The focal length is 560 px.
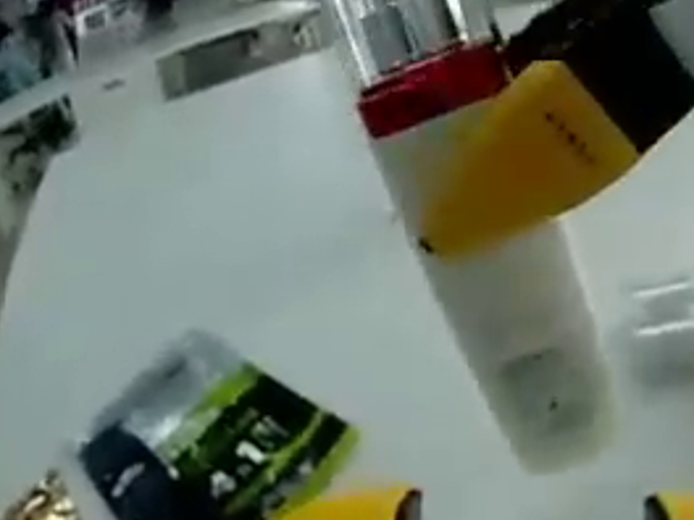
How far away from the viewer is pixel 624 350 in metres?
0.25

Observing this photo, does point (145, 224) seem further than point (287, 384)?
Yes

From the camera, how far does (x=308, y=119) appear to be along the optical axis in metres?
0.71

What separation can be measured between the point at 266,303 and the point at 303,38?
2.74 metres

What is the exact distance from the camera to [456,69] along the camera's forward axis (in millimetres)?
114

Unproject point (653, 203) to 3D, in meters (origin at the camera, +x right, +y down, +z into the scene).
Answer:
(0.216, -0.041, 0.353)

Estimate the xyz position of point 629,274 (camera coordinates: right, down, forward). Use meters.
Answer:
(0.164, 0.010, 0.296)

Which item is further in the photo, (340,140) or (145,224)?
(340,140)

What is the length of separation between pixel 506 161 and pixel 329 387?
0.679 feet

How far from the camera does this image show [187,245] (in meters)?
0.47

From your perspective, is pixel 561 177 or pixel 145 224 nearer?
pixel 561 177

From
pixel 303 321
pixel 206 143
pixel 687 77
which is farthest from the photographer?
pixel 206 143

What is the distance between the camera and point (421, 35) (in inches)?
4.55

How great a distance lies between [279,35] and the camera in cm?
293.6

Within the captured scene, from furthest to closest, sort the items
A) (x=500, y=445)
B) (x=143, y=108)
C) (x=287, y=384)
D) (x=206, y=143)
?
1. (x=143, y=108)
2. (x=206, y=143)
3. (x=287, y=384)
4. (x=500, y=445)

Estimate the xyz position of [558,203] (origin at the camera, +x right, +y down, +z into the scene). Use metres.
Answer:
(0.042, -0.011, 0.104)

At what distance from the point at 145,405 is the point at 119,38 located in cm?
374.8

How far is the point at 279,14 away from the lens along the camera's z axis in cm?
247.3

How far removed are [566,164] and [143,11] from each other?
13.395ft

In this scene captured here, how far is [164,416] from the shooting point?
29.9 cm

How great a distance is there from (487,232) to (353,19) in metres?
0.06

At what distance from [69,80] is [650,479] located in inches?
109.42

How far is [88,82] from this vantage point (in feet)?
6.85
